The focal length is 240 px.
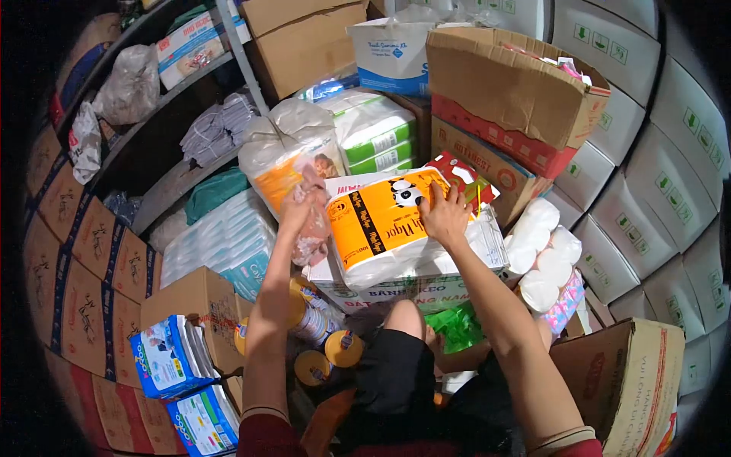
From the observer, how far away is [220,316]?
62.9cm

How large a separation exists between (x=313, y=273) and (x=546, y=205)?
74.9 centimetres

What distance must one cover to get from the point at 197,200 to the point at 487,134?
4.631 ft

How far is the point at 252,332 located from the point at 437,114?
74.2 cm

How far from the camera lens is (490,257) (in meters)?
0.511

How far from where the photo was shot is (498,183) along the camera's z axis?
60.4cm

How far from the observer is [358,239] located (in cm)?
45.3

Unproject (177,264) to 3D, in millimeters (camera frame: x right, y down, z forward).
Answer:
(-1054, 174, 859)

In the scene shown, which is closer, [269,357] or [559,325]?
[269,357]

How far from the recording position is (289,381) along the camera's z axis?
2.072 feet

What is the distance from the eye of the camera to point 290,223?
0.410 meters

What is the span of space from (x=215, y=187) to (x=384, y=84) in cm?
101.0

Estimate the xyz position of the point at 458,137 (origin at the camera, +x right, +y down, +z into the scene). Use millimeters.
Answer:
(238, -287, 658)

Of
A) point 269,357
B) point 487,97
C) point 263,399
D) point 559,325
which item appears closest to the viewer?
point 263,399

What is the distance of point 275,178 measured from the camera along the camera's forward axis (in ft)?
2.093

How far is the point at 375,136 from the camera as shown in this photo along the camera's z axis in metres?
0.743

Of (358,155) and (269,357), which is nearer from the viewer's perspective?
(269,357)

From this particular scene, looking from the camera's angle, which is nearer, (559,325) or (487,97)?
(487,97)

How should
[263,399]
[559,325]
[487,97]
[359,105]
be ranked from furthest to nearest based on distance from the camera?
[359,105] > [559,325] > [487,97] > [263,399]

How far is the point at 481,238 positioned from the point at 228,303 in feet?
2.914

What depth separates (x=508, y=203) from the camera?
1.984 ft

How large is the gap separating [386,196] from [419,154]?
604 mm

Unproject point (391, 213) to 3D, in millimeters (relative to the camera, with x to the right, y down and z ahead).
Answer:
(21, -35, 471)
